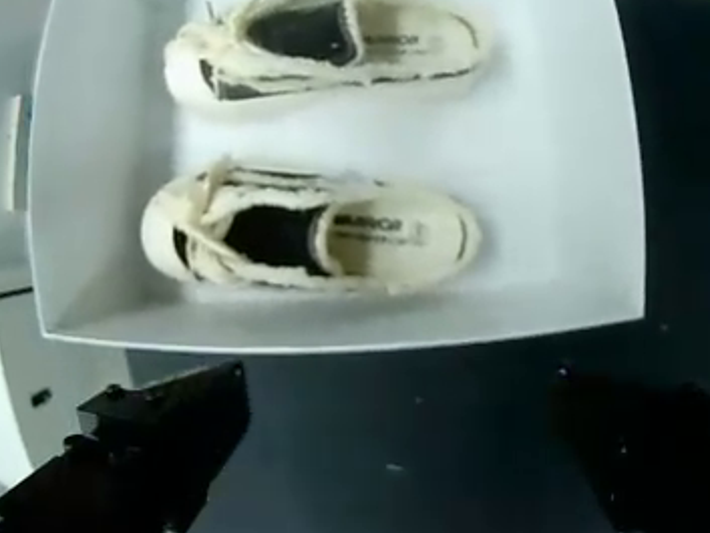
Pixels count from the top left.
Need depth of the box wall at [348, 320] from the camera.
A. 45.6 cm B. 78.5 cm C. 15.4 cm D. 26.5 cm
D. 26.5 cm

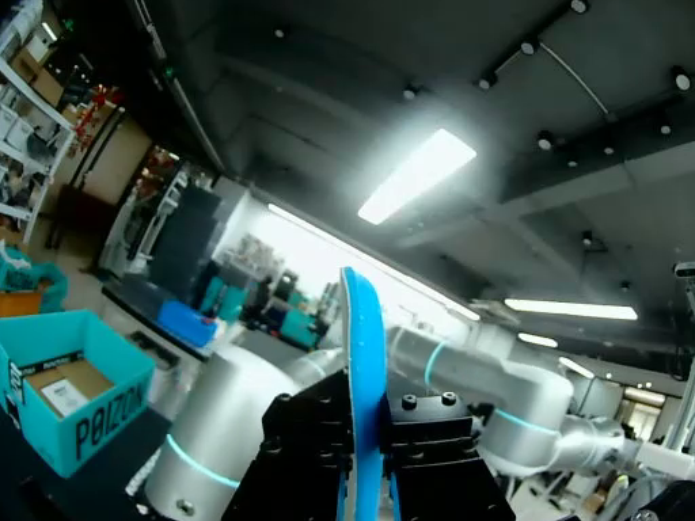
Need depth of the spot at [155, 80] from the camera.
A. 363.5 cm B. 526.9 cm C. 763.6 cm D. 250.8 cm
D. 250.8 cm

